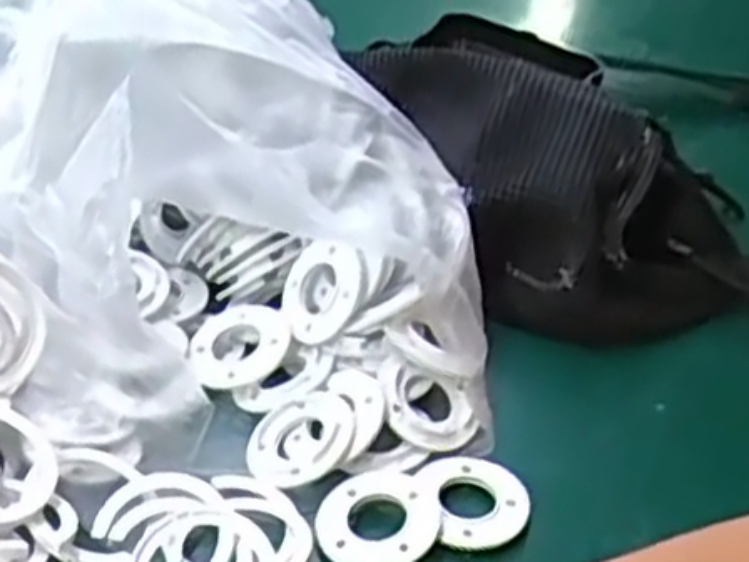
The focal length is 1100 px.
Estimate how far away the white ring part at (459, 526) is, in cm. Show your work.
Edge pixels: (420, 487), (525, 487)
Physical span ≈ 3.9 cm
Span in pixels = 525 - 420 = 105 px
Distance from the camera = focal length * physical span / span in pixels = 1100 * 3.9 / 105 = 40.9 cm
